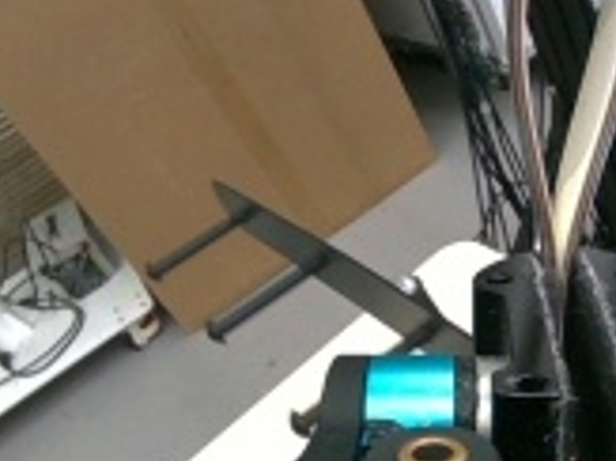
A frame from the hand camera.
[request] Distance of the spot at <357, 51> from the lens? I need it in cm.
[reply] 186.7 cm
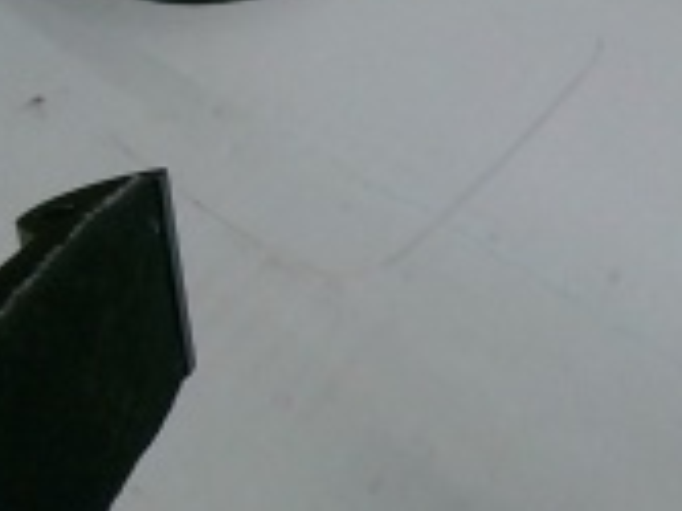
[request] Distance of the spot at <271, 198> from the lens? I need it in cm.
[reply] 29.1 cm
